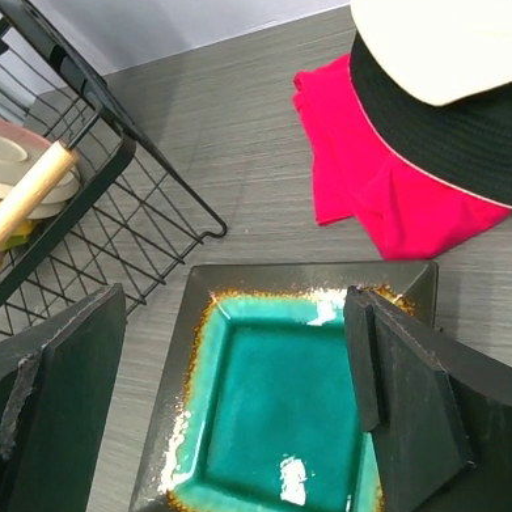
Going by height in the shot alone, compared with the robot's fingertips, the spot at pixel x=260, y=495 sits lower.
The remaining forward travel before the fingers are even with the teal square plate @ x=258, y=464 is 25 millimeters.
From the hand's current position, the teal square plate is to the right.
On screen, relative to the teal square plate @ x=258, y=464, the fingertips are higher.
